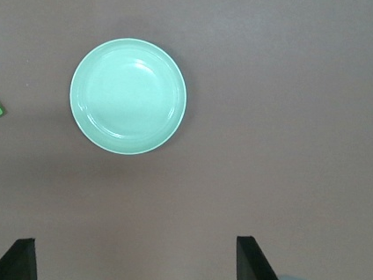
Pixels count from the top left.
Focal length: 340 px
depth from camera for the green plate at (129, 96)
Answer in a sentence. It's 59 cm away.
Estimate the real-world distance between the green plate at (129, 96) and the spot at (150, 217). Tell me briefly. 23 cm
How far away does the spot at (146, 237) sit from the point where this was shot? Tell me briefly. Around 66 cm.
